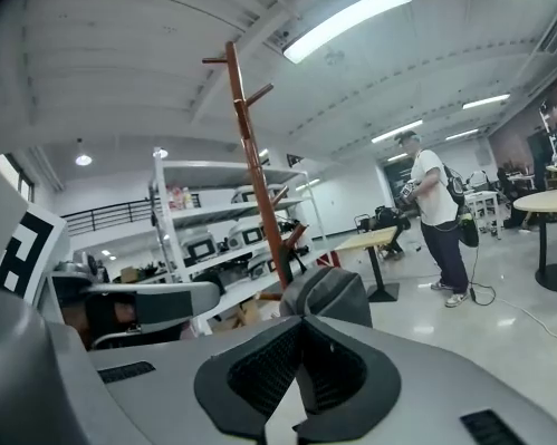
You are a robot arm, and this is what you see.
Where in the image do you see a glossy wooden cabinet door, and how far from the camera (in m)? No glossy wooden cabinet door visible.
Compute the norm of the vector from the spot at x=280, y=145 to the rack @ x=256, y=170. 2.97m.
Locate a backpack and estimate the distance from the camera (m). x=326, y=290, 0.30m
